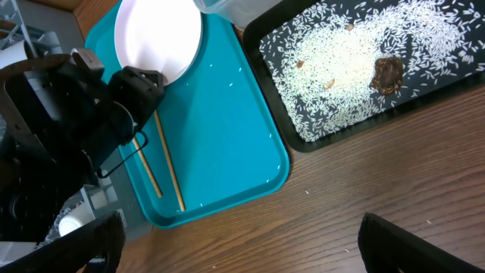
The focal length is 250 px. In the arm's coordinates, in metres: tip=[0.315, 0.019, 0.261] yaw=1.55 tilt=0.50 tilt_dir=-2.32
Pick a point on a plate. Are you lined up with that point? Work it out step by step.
Plate: pixel (159, 23)
Where the gripper would land: (314, 142)
Error right in the picture ≈ -0.264 m
Error up in the picture ≈ 0.192 m
Picture right, in the arm's axes = (cos(yaw), sin(yaw)) = (cos(1.55), sin(1.55)) = (0.021, 1.000)
Picture up, in the arm's axes = (-sin(yaw), cos(yaw)) = (-1.000, 0.021)
Move = error right × picture right + error up × picture up = -0.264 × (0.021, 1.000) + 0.192 × (-1.000, 0.021) = (-0.198, -0.260) m
Goal = tip + move = (0.315, 0.019) + (-0.198, -0.260) = (0.117, -0.241) m
Distance to move = √((-0.198)² + (-0.260)²) = 0.327 m
Lined up (within 0.02 m)? 0.327 ≥ 0.02, so no
